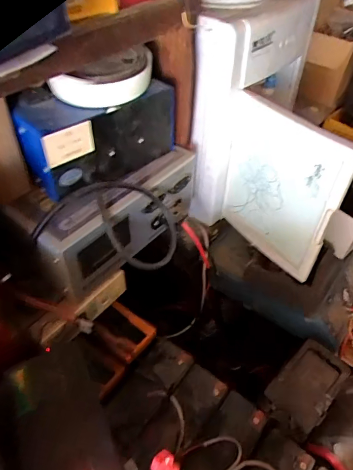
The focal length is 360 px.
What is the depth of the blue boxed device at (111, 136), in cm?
47.4
